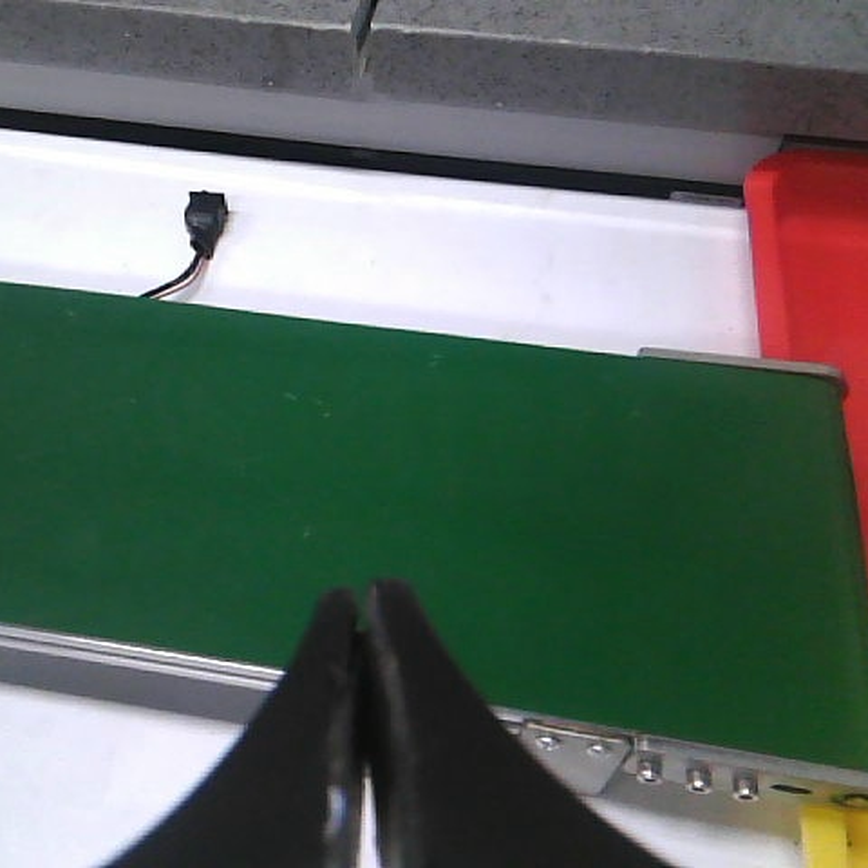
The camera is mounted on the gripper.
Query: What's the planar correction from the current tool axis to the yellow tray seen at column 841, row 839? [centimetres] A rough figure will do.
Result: 15 cm to the right, 16 cm down
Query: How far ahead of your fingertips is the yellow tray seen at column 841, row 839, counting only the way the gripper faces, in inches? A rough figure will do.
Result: 5 in
